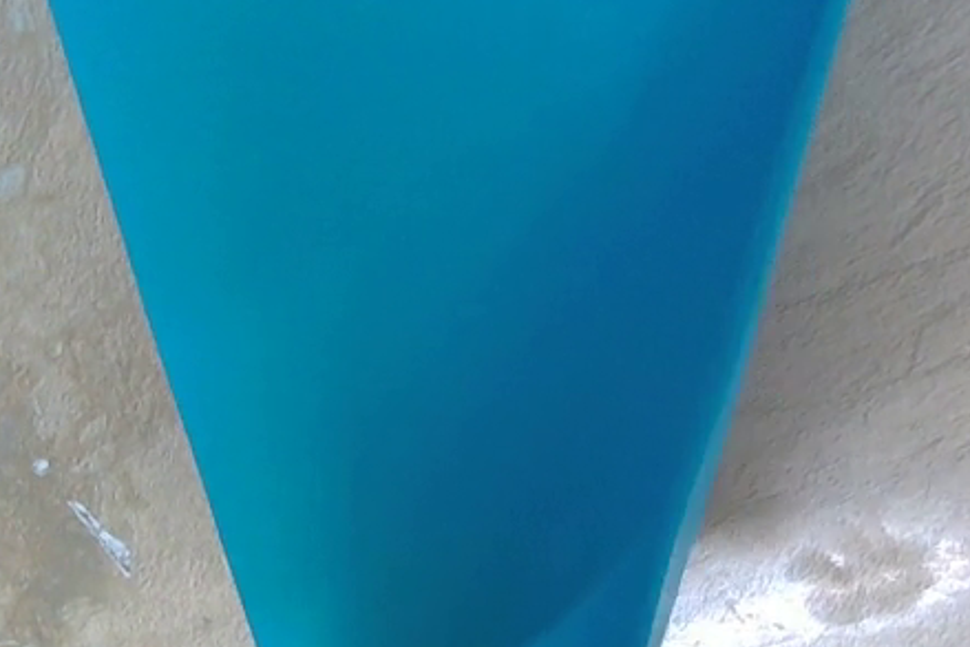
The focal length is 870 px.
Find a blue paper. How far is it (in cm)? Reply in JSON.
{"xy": [449, 160], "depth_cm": 9.7}
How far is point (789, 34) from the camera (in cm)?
9.0
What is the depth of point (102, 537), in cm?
11.7
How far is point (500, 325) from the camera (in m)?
0.102
